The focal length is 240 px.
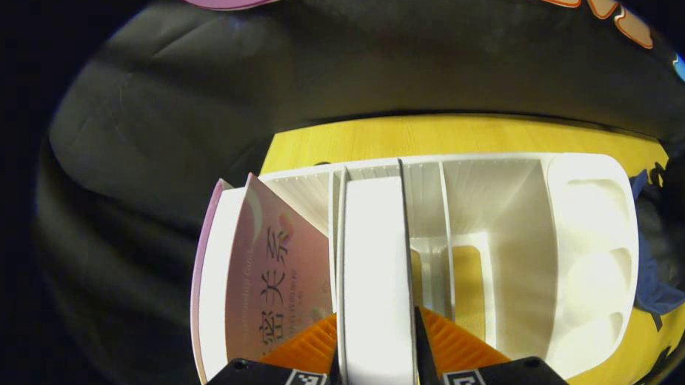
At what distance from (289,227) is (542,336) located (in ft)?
0.760

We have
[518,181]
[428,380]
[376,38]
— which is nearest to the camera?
[428,380]

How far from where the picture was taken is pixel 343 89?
32.0cm

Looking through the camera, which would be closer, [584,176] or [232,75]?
[584,176]

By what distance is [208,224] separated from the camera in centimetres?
12.1

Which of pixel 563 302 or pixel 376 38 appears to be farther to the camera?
pixel 376 38

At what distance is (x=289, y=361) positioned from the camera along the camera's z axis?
75 mm

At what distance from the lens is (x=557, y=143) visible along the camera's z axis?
307 millimetres

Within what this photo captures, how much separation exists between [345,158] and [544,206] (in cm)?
30.7

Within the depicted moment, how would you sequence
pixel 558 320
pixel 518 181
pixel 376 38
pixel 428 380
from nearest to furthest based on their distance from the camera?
pixel 428 380 → pixel 558 320 → pixel 518 181 → pixel 376 38

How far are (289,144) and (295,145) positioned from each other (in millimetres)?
12

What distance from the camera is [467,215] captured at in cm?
22.8

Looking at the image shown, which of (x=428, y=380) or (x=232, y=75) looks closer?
(x=428, y=380)

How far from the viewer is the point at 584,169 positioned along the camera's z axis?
0.393ft

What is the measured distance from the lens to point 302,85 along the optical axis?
1.024 feet

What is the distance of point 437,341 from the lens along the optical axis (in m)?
0.084

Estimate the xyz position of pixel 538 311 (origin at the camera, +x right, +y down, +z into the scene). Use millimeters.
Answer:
(164, 115, 126)

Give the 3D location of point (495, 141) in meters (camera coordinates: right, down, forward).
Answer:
(0.261, -0.110, 0.342)

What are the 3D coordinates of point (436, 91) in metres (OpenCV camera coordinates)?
(0.133, -0.178, 0.309)

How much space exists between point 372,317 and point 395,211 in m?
0.061

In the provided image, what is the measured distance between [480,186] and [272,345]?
0.211 metres

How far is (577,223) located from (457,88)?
0.895 ft

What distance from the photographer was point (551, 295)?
0.111 metres
